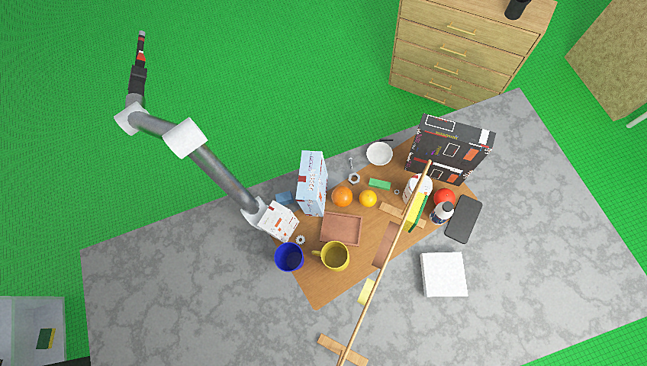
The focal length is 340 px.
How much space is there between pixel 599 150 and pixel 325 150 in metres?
1.613

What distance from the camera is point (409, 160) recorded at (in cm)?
111.4

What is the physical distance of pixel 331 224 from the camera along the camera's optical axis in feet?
3.804

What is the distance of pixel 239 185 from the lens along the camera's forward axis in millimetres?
950

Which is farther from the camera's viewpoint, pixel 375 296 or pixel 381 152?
pixel 381 152

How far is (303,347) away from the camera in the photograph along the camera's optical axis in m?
1.047

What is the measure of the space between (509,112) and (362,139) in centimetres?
101.7

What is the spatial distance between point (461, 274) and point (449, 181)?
1.010ft

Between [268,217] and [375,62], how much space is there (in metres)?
1.696

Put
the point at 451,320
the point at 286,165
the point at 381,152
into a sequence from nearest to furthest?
the point at 451,320 → the point at 381,152 → the point at 286,165

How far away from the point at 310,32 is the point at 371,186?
1722 mm

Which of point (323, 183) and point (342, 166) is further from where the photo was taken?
point (342, 166)

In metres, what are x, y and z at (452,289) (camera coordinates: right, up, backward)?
(0.387, -0.321, -1.019)

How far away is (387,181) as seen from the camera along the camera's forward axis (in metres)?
1.171

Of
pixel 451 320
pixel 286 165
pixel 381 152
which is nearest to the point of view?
pixel 451 320

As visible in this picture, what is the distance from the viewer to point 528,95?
2.140m

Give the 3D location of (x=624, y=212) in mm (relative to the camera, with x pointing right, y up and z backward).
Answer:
(1653, -161, -1858)

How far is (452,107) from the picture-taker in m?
2.138

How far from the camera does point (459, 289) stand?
40.04 inches

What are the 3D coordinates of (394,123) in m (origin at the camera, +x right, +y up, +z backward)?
(0.457, 0.384, -2.170)

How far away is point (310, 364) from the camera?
3.379ft

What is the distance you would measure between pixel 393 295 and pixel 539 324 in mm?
431
